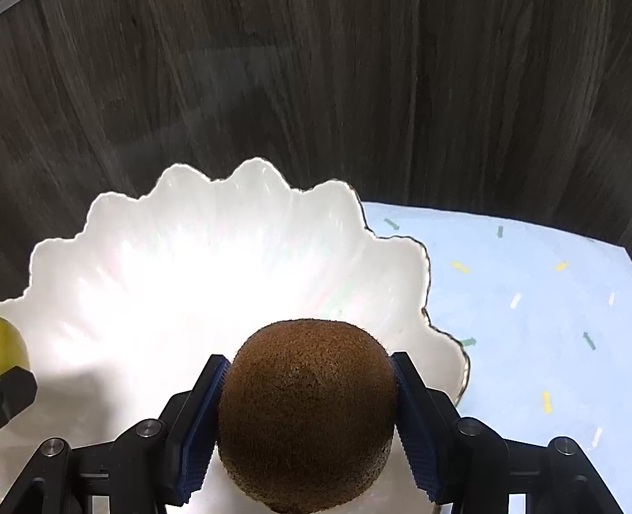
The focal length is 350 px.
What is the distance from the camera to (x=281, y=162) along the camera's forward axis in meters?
0.45

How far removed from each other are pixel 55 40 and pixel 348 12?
1.081 feet

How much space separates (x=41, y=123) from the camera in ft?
0.84

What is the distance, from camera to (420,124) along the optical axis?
50.1 centimetres

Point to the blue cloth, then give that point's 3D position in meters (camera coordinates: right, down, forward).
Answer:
[555, 332], at (0.169, 0.051, 0.196)

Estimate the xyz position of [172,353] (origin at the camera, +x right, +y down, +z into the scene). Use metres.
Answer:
(-0.097, 0.064, 0.213)

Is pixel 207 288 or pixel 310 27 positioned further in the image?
pixel 310 27

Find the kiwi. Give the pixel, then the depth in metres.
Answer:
(307, 413), 0.081 metres

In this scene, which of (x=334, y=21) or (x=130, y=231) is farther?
(x=334, y=21)

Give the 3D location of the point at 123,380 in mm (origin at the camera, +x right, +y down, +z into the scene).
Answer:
(-132, 83, 199)

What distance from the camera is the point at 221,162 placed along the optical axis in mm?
408

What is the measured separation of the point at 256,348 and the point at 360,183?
0.48 meters

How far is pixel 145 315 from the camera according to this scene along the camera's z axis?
229 mm

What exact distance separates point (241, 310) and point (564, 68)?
0.38 m

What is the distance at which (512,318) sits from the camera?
0.685ft

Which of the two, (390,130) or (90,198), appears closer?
(90,198)

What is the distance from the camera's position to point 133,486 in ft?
0.17

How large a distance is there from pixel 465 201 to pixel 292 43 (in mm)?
330

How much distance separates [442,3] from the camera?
33.0 centimetres
